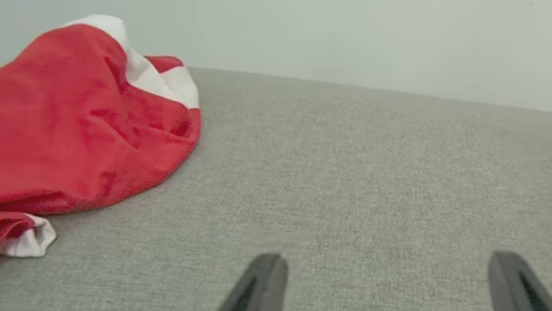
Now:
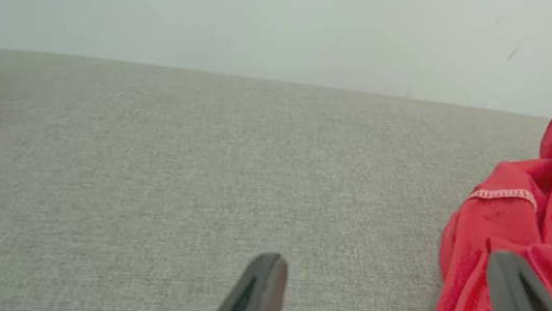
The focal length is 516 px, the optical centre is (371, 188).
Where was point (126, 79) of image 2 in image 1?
[294, 90]
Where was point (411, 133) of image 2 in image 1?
[549, 139]
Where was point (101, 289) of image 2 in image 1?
[321, 252]
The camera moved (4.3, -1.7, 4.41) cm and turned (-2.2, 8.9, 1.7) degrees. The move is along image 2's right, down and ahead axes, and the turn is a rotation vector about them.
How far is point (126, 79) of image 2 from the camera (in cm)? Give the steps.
Match in image 1: (294, 90)
Lens distortion: small
With the camera's turn undone = (294, 90) rotated by (2.2, -8.9, -1.7) degrees = (205, 69)
Disparity in x = 205 - 126 = 79 px
Pixels from centre = 205 - 371 = -166 px
Depth = (focal length * move right - pixels from centre * move ahead) / disparity = (516 * 4.3 - (-166) * 4.41) / 79 = (2218.8 - (-732.06)) / 79 = 2950.86 / 79 = 37.4 cm
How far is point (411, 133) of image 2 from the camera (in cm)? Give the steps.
Match in image 1: (549, 139)
Lens distortion: small
With the camera's turn undone = (549, 139) rotated by (2.2, -8.9, -1.7) degrees = (462, 117)
Disparity in x = 462 - 411 = 51 px
Pixels from centre = 462 - 371 = 91 px
Depth = (focal length * move right - pixels from centre * move ahead) / disparity = (516 * 4.3 - 91 * 4.41) / 51 = (2218.8 - 401.31) / 51 = 1817.49 / 51 = 35.6 cm
